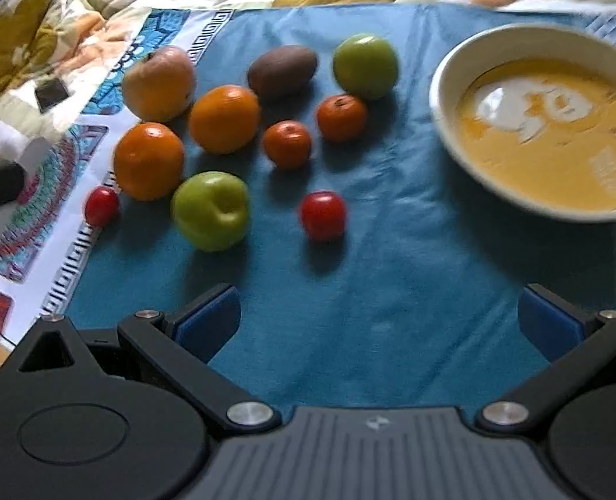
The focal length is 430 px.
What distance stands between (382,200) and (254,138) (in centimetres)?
12.7

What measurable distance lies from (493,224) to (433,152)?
73mm

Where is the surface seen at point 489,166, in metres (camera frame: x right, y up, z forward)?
(0.127, 0.057, 0.283)

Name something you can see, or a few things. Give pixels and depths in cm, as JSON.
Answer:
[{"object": "yellow bowl", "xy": [560, 127], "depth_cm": 28.4}, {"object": "blue cloth", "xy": [382, 293], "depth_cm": 26.4}]

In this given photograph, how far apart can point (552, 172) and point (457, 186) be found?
71mm

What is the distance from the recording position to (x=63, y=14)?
0.91m

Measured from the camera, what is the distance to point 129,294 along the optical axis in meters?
0.31

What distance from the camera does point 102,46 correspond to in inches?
36.07

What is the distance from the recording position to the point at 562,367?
0.219 ft

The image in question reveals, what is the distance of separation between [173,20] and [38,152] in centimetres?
24.5

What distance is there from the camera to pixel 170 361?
0.08m

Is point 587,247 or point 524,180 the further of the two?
point 524,180

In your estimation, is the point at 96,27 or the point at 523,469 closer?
the point at 523,469

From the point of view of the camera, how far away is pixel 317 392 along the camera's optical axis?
24.4cm

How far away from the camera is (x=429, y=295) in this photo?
0.26 m

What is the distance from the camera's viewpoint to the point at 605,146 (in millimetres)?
265

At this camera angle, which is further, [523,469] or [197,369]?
[197,369]

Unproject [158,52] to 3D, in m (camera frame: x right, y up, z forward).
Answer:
(-0.142, 0.173, 0.352)
